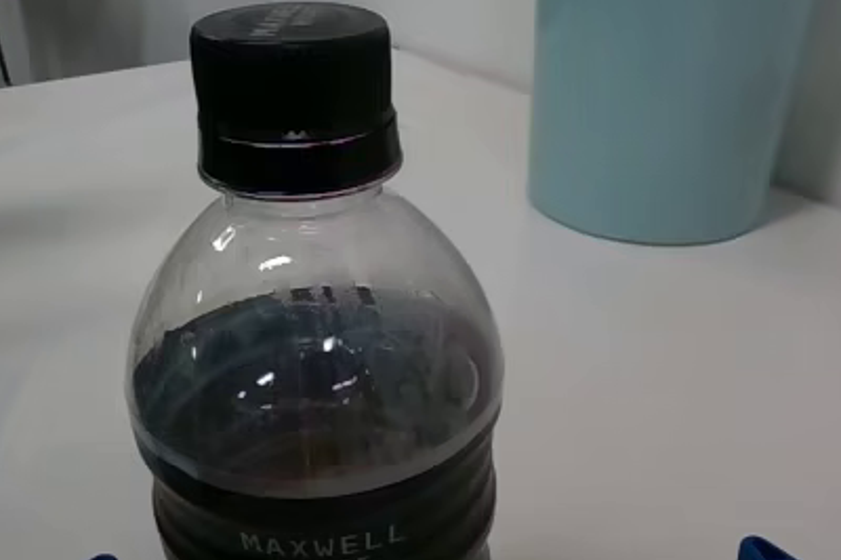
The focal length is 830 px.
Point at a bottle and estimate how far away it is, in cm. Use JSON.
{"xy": [318, 502], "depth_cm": 13.0}
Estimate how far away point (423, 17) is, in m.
0.829
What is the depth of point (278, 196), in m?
0.124
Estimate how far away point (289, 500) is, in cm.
12.9
